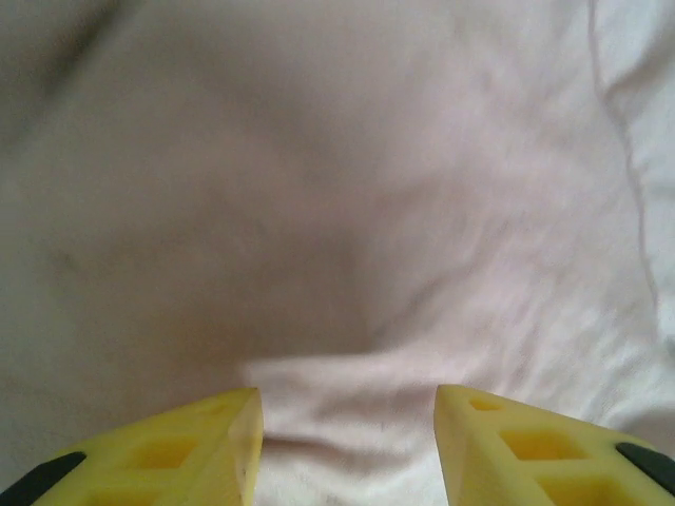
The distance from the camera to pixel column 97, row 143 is 8.8 cm.
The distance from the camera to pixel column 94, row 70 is 8.7 cm.
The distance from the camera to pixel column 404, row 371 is 12.1 cm.
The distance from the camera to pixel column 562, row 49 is 13.2 cm.
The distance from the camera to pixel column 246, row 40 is 9.7 cm.
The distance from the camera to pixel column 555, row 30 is 13.0 cm.
